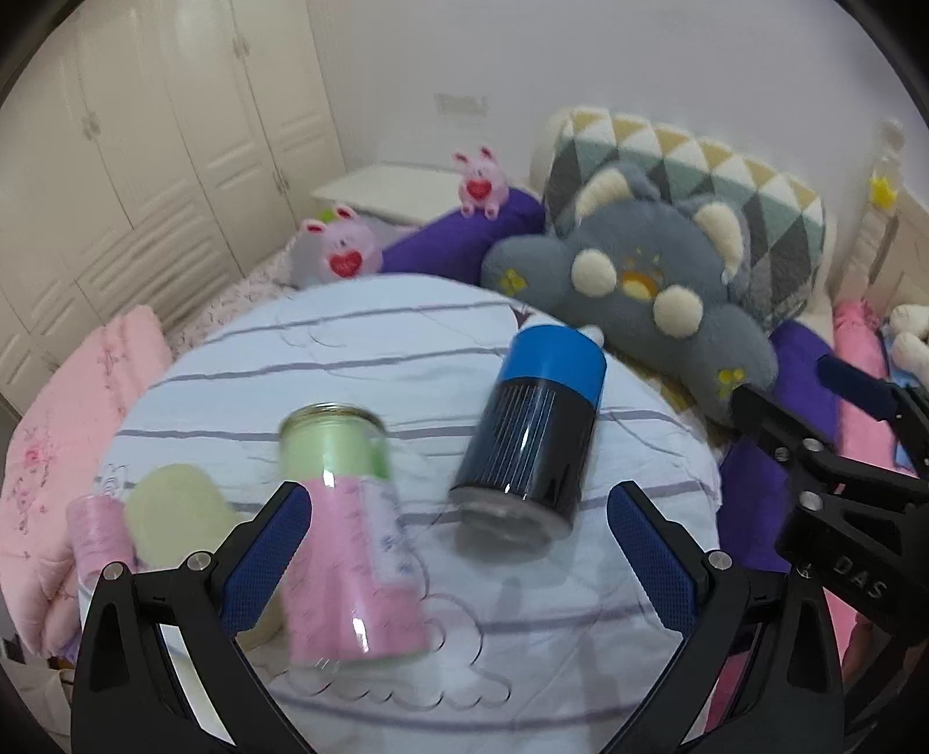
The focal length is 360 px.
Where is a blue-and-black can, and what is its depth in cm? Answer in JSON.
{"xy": [517, 482], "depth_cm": 14.6}
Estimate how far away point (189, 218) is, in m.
1.238
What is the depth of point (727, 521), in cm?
34.5
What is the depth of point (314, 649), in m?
0.103
